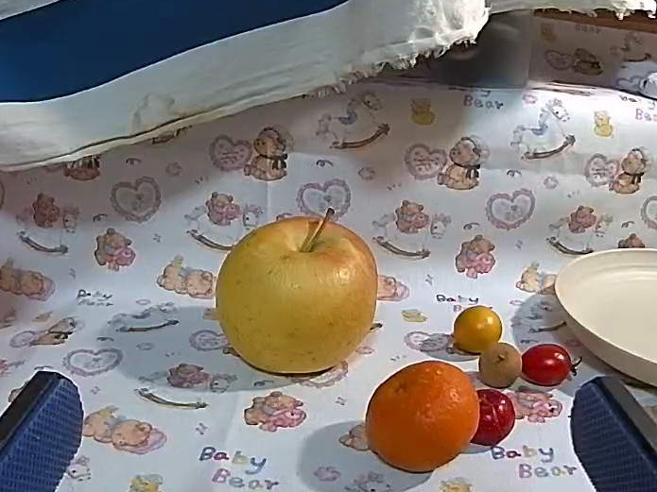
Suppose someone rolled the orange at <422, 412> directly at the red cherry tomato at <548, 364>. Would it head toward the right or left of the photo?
right
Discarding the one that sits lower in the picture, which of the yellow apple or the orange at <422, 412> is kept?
the yellow apple
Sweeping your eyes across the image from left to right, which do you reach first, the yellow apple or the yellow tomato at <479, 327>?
the yellow apple
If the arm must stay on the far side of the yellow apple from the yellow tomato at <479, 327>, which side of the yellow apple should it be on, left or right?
left
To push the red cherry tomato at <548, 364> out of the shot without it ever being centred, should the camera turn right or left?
left
